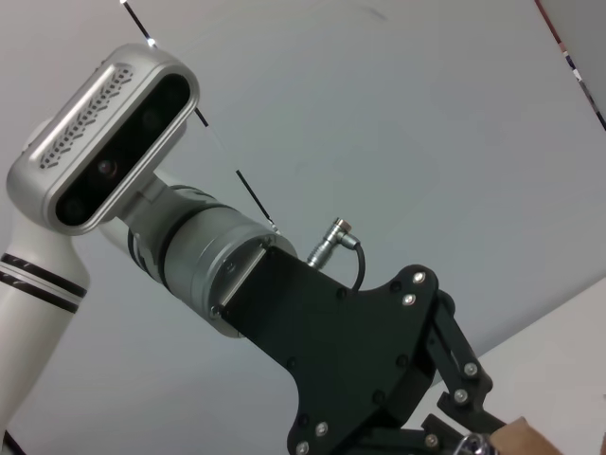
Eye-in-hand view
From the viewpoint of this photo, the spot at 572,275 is 73.6 cm away.
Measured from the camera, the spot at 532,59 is 69.2 cm away.
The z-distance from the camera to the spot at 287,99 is 66.9 cm.
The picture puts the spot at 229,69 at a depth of 65.8 cm.
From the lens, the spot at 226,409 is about 71.2 cm away.
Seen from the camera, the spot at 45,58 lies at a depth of 63.6 cm.
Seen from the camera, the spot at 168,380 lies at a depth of 69.9 cm.
